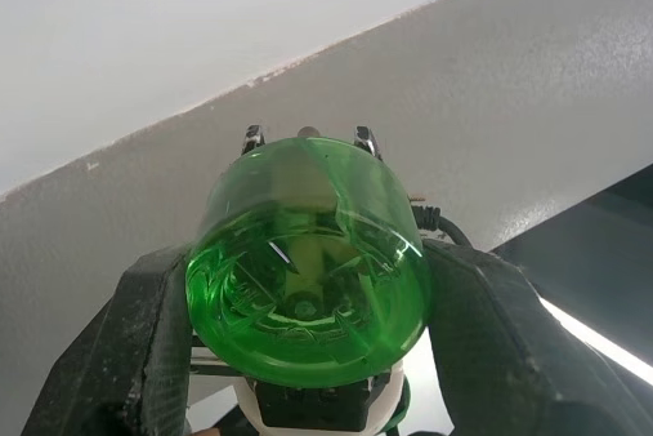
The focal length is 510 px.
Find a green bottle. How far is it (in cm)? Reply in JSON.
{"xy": [308, 275], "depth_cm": 9.0}
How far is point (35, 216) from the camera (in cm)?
69.8
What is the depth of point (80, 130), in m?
0.657
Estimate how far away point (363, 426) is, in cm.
21.6
